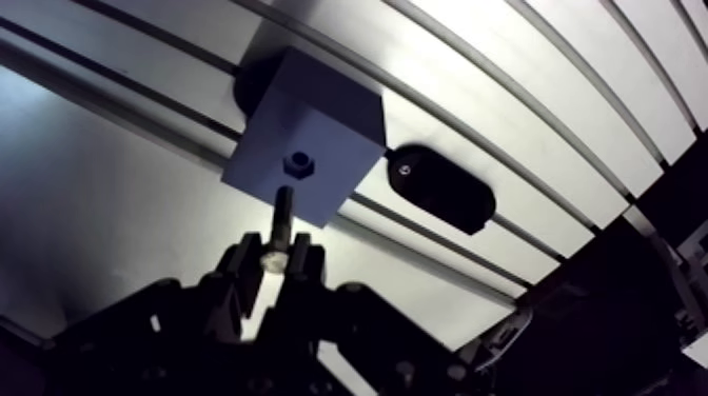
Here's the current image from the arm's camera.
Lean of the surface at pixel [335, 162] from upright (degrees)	88 deg
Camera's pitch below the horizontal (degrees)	54 deg
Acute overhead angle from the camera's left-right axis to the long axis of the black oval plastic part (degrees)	19 deg
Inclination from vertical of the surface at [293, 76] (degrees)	3 deg
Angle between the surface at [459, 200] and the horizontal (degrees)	61 deg
